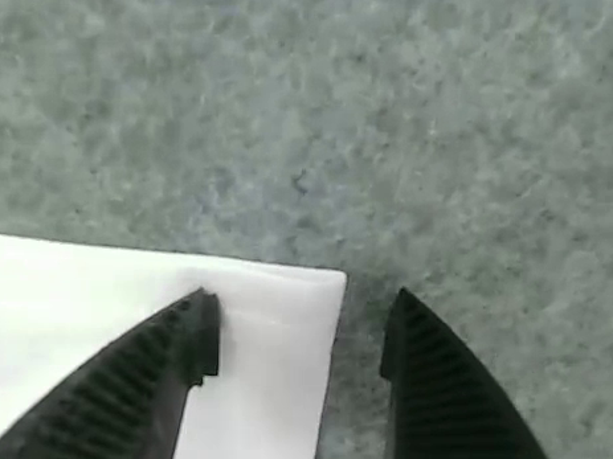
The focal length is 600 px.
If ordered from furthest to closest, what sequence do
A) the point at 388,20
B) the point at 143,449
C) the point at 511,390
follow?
the point at 511,390
the point at 388,20
the point at 143,449

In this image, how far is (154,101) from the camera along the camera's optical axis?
105 millimetres

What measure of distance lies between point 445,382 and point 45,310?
7.5 cm

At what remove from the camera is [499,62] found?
0.113 meters

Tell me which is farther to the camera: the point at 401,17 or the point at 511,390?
the point at 511,390

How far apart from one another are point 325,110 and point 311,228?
0.89 inches

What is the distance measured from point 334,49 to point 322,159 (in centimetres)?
2.0

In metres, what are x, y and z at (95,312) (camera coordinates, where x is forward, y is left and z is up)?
(0.115, 0.041, -0.016)

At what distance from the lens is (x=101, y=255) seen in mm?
112

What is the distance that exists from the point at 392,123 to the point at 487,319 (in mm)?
47

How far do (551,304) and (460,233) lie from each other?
2.7cm

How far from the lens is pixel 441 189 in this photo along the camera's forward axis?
119 millimetres

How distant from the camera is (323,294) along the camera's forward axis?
122 millimetres

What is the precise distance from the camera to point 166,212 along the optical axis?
0.365 feet

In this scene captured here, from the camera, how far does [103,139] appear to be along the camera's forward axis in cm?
10.5

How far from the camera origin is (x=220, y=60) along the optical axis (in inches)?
4.12

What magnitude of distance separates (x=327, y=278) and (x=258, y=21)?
5.0 cm

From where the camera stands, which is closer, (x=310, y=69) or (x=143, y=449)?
(x=143, y=449)

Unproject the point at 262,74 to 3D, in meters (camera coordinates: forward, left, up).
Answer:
(0.106, 0.008, 0.027)

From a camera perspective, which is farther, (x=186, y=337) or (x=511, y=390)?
(x=511, y=390)

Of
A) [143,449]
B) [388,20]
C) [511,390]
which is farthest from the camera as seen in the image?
[511,390]

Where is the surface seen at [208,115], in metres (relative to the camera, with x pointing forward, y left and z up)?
(0.107, 0.018, 0.020)

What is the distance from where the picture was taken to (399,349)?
11.0 centimetres
